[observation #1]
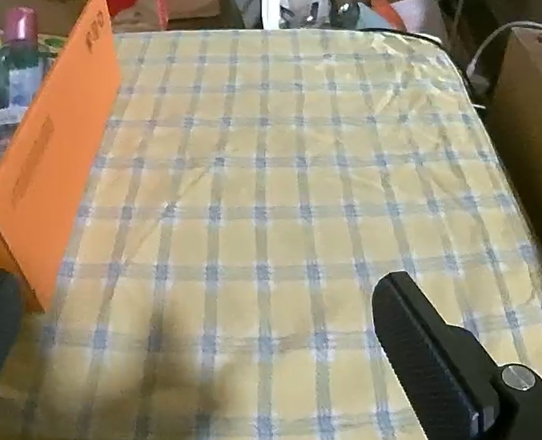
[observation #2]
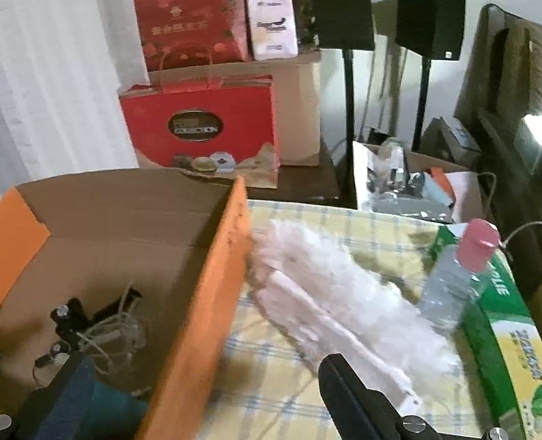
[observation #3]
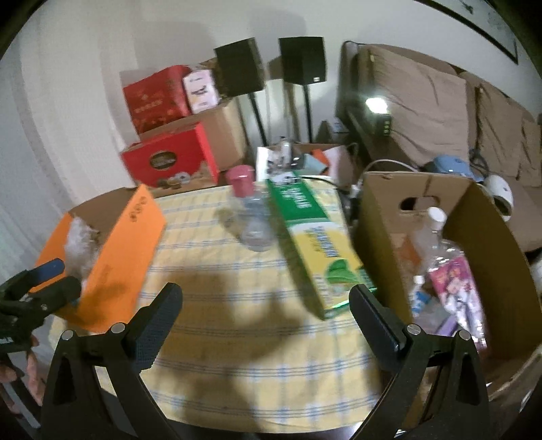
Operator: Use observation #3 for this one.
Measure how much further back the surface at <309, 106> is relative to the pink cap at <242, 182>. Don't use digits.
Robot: sixty-three centimetres
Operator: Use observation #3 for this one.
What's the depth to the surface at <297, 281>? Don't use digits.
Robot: twenty-five centimetres
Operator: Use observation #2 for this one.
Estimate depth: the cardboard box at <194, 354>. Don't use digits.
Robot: eighteen centimetres
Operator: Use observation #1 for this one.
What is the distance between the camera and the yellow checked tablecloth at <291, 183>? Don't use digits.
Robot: thirty-four centimetres
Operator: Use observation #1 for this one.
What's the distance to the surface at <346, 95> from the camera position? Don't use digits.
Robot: forty centimetres
